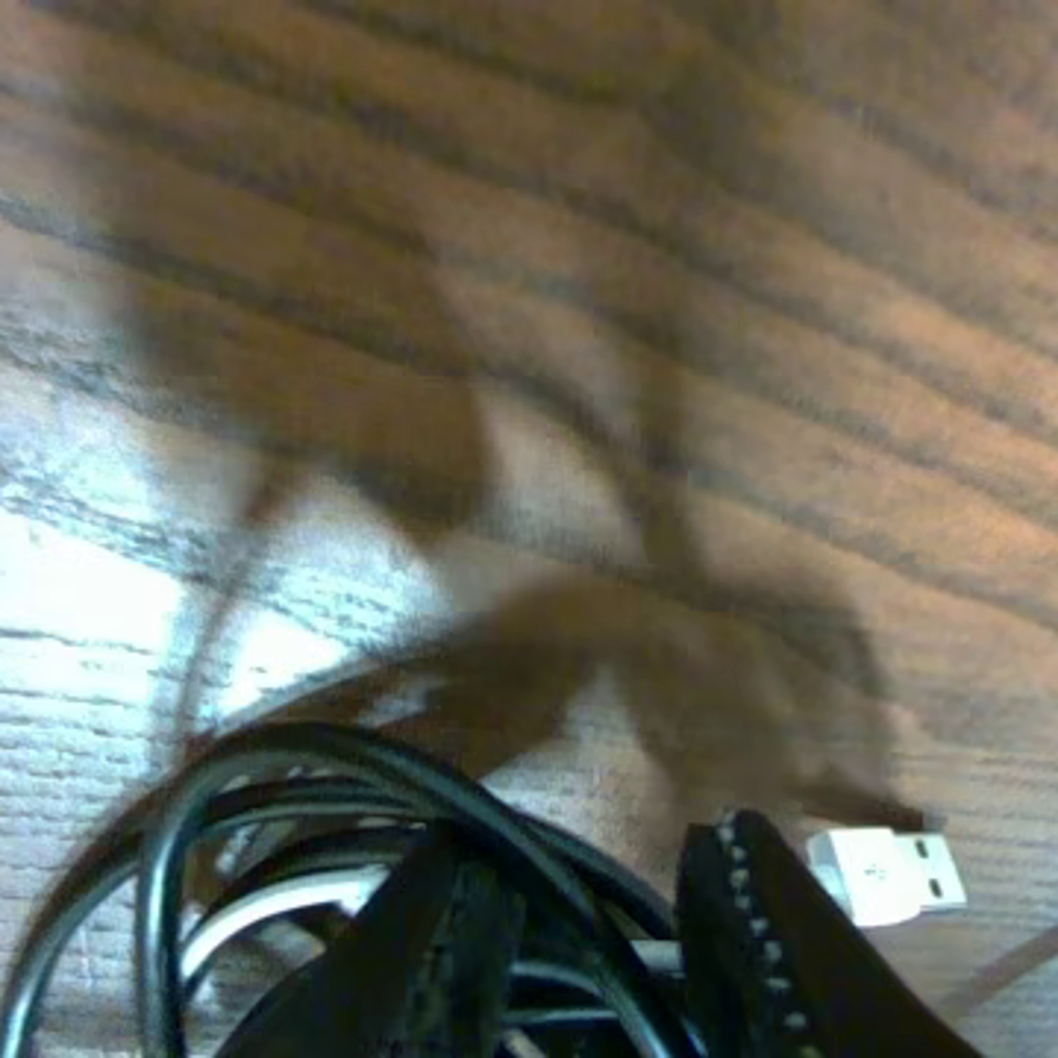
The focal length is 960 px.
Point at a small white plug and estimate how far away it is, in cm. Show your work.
Pixel: (883, 871)
Endpoints: (876, 829), (897, 921)
Apparent size = √((897 − 876)² + (921 − 829)²) = 94 px
Actual size ≈ 1.4 cm
Depth = focal length × actual size ÷ apparent size = 960 × 1.4 ÷ 94 = 14.3 cm
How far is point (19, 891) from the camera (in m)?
0.119
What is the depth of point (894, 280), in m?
0.116
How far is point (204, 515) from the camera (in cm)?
10.6
